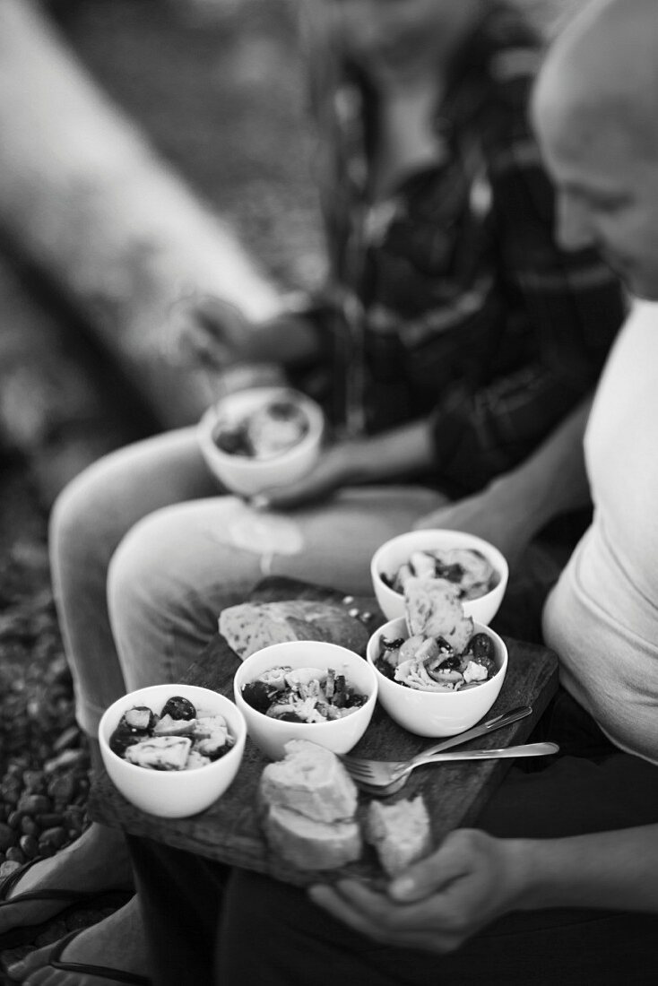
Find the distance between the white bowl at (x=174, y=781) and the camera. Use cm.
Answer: 123.1 centimeters
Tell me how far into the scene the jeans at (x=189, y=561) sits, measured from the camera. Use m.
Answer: 1.705 meters
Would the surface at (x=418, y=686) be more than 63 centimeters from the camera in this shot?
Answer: yes
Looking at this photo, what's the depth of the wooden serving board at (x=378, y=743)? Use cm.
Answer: 133.7 centimeters
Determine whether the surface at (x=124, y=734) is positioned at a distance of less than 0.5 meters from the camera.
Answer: no
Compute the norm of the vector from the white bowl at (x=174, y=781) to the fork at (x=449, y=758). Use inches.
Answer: 9.2 inches
